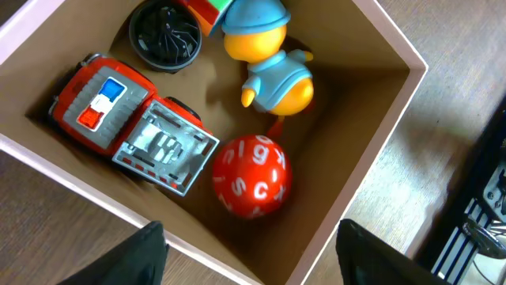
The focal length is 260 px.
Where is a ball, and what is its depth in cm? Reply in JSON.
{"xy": [251, 167], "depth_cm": 19.4}
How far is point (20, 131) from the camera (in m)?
0.12
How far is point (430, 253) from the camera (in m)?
0.32
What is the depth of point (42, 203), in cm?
19.0
